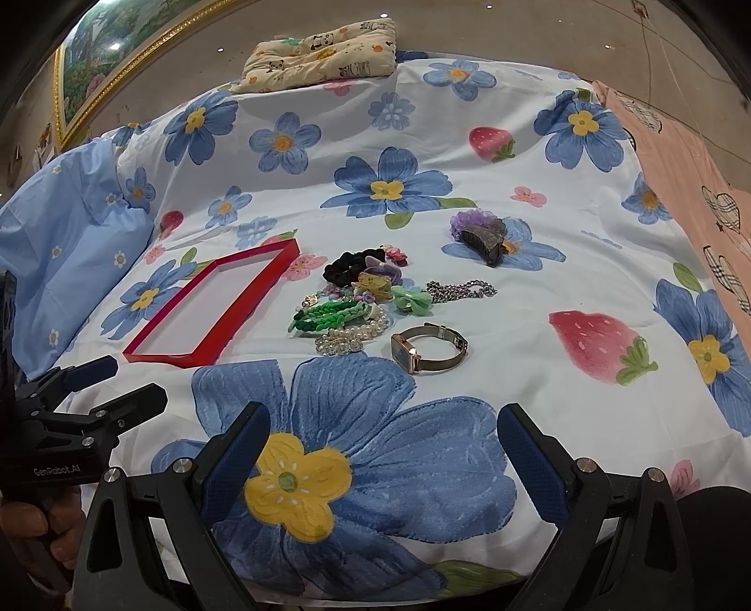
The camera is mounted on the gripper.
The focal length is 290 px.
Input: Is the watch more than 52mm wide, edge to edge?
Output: yes
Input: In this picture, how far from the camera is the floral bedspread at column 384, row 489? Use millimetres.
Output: 162mm
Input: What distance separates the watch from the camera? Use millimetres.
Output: 234mm
